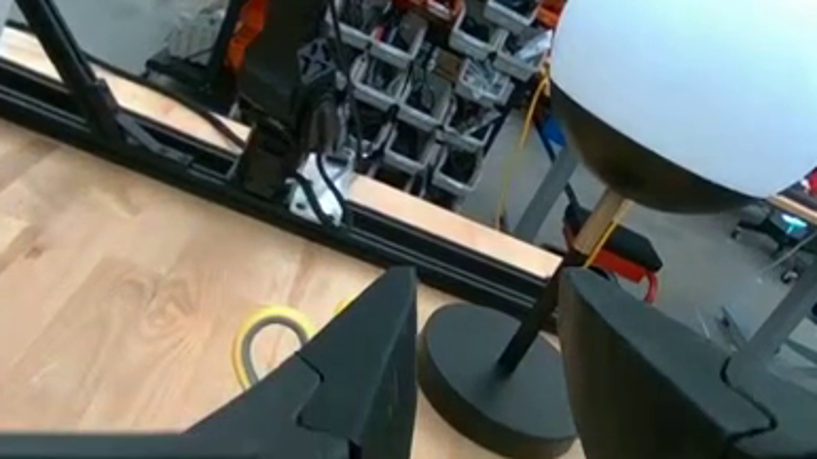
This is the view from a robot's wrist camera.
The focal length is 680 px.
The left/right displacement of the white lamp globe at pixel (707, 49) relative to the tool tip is 0.159 meters to the right.
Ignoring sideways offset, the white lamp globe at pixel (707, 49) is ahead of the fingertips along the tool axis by 0.304 meters.
